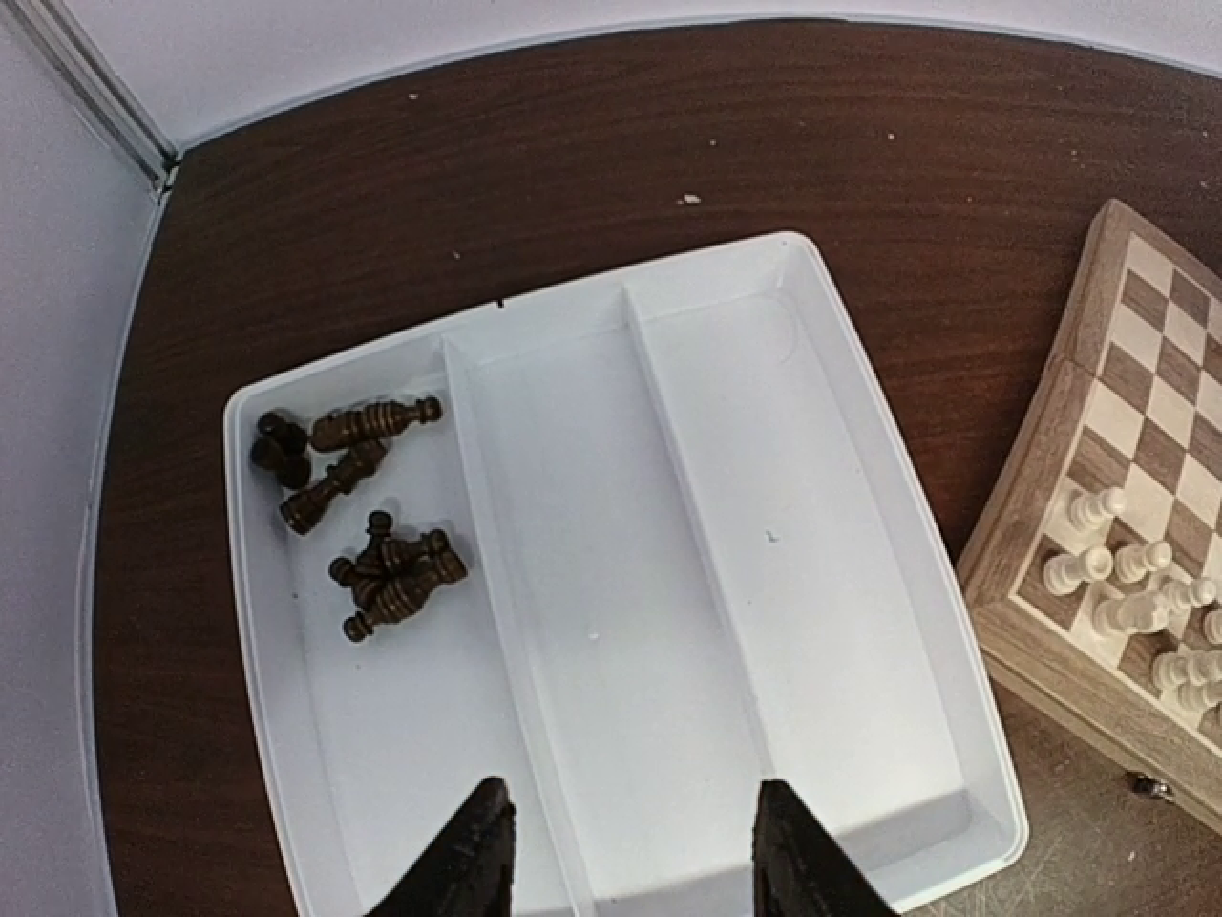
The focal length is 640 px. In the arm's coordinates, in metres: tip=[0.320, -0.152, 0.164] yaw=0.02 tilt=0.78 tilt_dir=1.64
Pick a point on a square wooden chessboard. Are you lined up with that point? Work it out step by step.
Square wooden chessboard: at (1127, 409)
Where the gripper would land if lowered straight down: (653, 750)
Offset right in the image ≈ 0.229 m
Offset up in the image ≈ 0.132 m
Image right, in the arm's axes = (cos(yaw), sin(yaw)) = (cos(0.02), sin(0.02)) = (1.000, 0.020)
Image up, in the arm's axes = (-sin(yaw), cos(yaw)) = (-0.020, 1.000)
Move = offset right × image right + offset up × image up = 0.229 × (1.000, 0.020) + 0.132 × (-0.020, 1.000) = (0.226, 0.137) m
New position = tip + move = (0.320, -0.152) + (0.226, 0.137) = (0.546, -0.015) m
Length of the move = √(0.226² + 0.137²) = 0.264 m
Lined up (within 0.02 m)? 0.264 ≥ 0.02, so no
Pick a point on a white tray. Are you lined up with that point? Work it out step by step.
White tray: at (707, 606)
Where the gripper would land if lowered straight down: (653, 750)
Offset right in the image ≈ 0.022 m
Offset up in the image ≈ 0.057 m
Image right, in the arm's axes = (cos(yaw), sin(yaw)) = (cos(0.02), sin(0.02)) = (1.000, 0.020)
Image up, in the arm's axes = (-sin(yaw), cos(yaw)) = (-0.020, 1.000)
Move = offset right × image right + offset up × image up = 0.022 × (1.000, 0.020) + 0.057 × (-0.020, 1.000) = (0.021, 0.057) m
New position = tip + move = (0.320, -0.152) + (0.021, 0.057) = (0.341, -0.095) m
Length of the move = √(0.021² + 0.057²) = 0.061 m
Lined up (within 0.02 m)? 0.061 ≥ 0.02, so no
